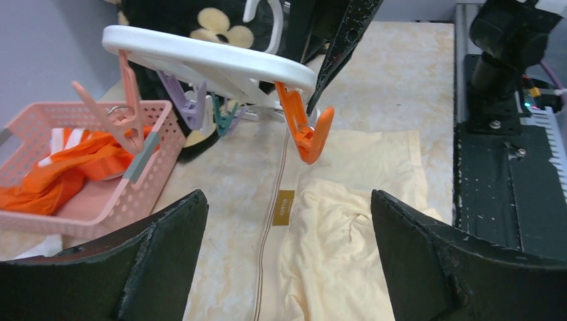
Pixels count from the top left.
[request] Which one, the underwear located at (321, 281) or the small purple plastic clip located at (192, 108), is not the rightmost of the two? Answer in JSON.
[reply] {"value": "the small purple plastic clip"}
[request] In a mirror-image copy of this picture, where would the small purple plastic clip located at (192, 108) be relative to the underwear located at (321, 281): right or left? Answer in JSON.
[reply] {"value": "right"}
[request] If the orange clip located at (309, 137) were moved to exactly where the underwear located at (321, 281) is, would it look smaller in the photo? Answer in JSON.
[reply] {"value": "yes"}
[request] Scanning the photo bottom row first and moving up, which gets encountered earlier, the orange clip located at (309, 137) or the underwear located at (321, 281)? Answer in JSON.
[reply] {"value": "the underwear"}
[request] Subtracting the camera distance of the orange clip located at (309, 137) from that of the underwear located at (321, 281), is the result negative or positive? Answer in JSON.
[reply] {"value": "positive"}
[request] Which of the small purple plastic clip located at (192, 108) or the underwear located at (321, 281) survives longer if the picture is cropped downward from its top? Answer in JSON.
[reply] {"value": "the underwear"}
